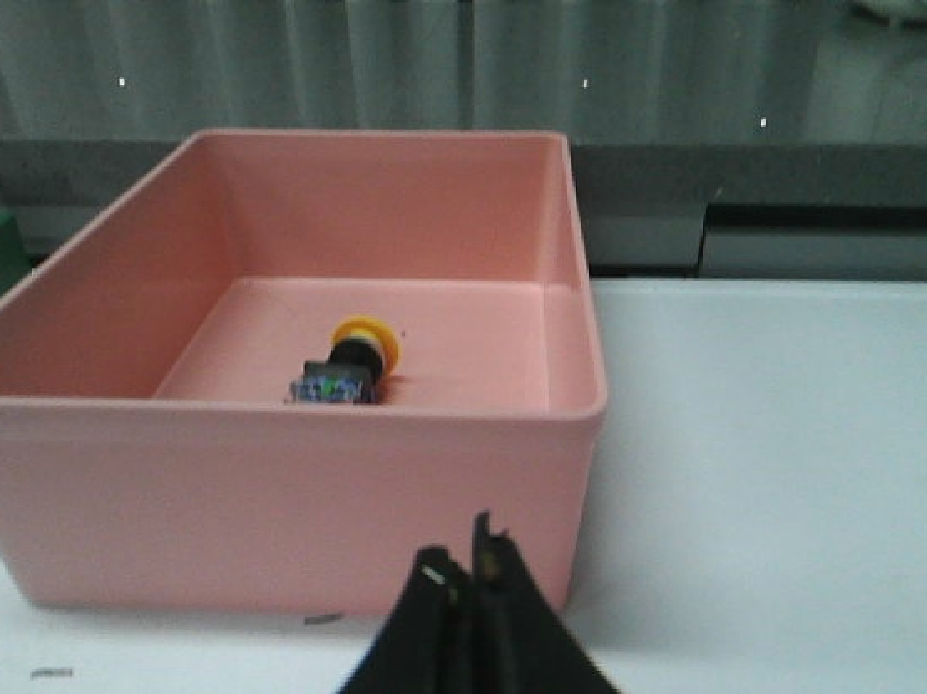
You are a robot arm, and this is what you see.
pink bin visible? (Y/N) -> Y
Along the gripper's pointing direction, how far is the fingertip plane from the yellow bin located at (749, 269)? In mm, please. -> not in frame
